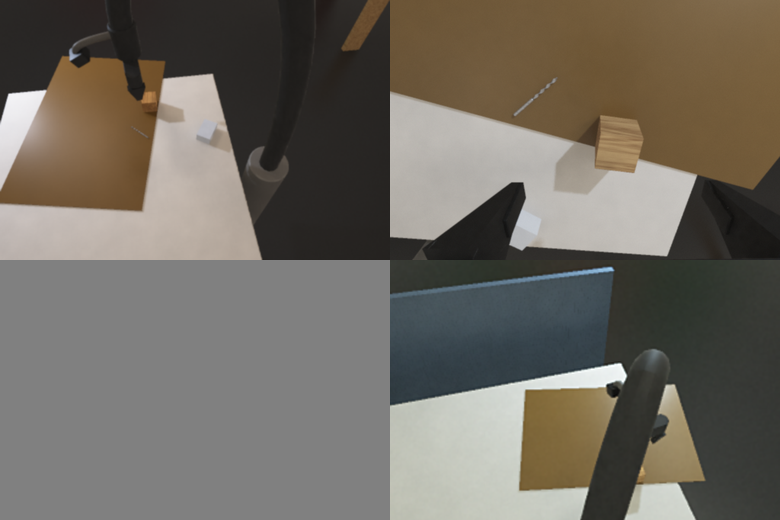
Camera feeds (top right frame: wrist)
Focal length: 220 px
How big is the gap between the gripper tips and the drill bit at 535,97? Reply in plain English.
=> Close to 121 mm.
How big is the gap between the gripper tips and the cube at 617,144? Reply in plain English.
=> Close to 68 mm.
